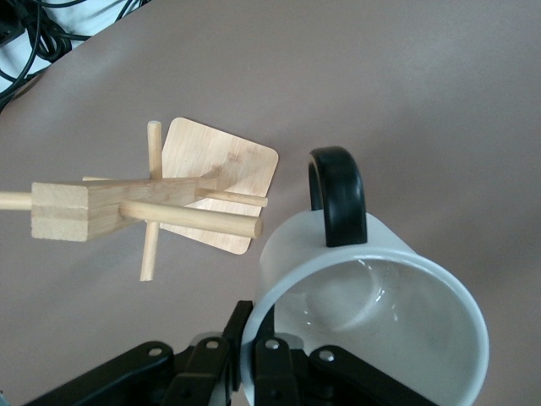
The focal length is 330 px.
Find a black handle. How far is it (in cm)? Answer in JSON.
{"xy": [336, 194], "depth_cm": 12.1}
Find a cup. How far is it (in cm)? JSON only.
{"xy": [342, 282], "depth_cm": 20.5}
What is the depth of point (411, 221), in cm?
48.5
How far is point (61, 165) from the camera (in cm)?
48.0
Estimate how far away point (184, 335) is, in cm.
50.4
